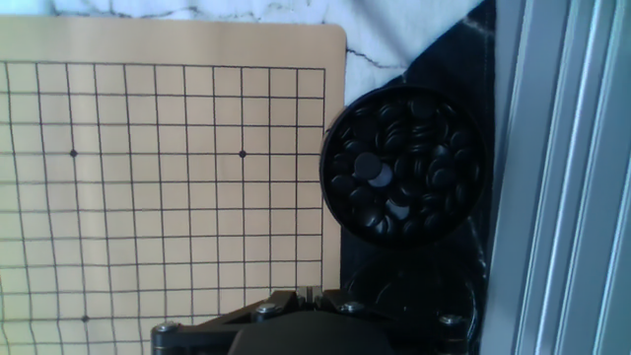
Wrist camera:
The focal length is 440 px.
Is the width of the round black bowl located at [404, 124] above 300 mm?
no
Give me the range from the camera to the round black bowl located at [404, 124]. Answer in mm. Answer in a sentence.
That's 338 mm.
